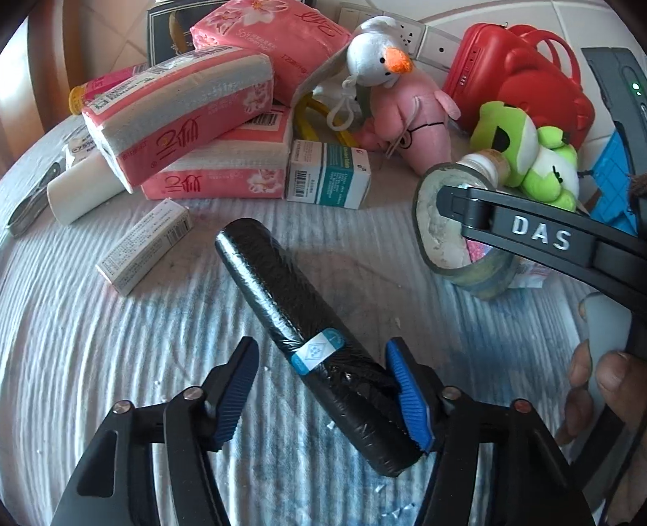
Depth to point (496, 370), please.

14 cm, roughly.

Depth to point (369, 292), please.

16 cm, roughly.

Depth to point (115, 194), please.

17 cm, roughly.

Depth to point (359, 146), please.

25 cm, roughly.

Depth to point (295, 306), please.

11 cm, roughly.

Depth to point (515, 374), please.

14 cm, roughly.

